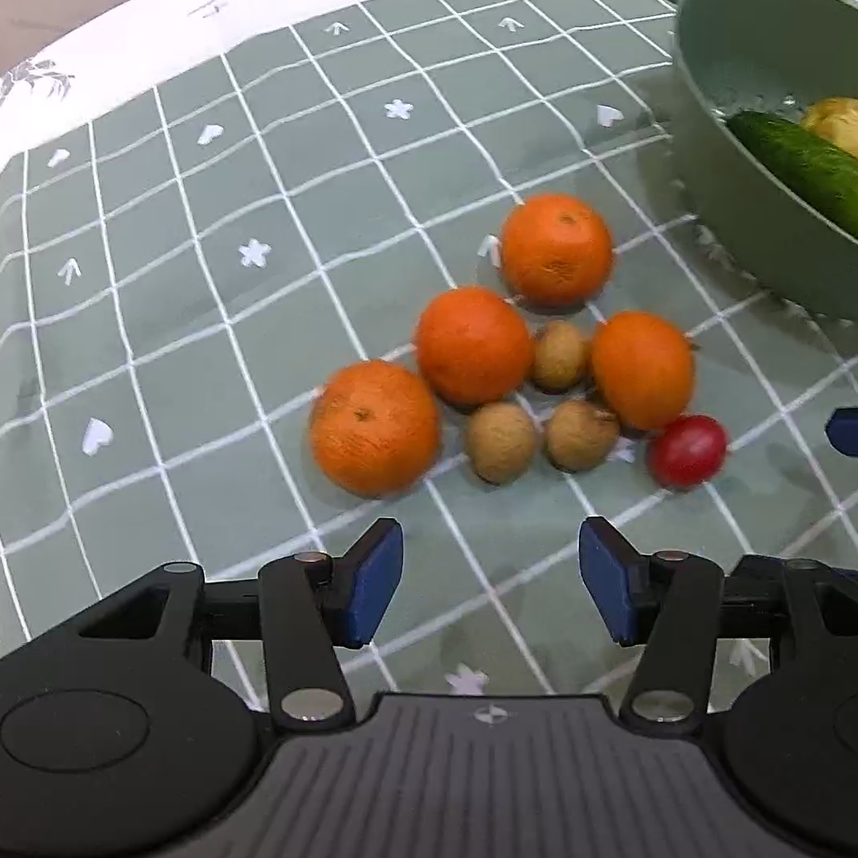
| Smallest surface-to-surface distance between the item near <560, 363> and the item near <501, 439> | 0.6 inches |
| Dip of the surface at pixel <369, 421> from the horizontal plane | 8° |
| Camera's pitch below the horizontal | 73° |
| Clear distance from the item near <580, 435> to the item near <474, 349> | 0.6 inches |
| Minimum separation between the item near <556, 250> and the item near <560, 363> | 0.4 inches |
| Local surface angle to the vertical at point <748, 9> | 16° |
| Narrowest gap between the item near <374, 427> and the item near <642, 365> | 2.2 inches |
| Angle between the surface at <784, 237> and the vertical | 13° |
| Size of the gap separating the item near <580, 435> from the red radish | 0.6 inches |
